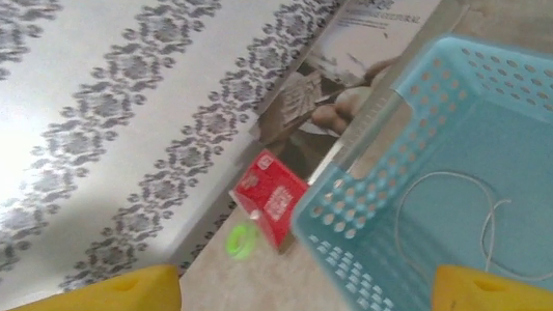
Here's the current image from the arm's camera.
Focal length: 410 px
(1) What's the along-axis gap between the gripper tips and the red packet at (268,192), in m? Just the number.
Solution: 0.363
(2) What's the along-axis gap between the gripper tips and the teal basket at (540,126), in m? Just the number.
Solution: 0.227
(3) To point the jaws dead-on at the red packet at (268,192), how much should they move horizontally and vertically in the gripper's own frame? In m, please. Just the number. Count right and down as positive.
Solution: -0.044, 0.220
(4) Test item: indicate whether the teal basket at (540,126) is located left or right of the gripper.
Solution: right
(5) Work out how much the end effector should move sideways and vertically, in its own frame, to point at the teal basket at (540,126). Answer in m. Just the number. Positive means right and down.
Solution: 0.191, 0.066
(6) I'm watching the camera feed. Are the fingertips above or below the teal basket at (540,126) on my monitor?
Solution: below
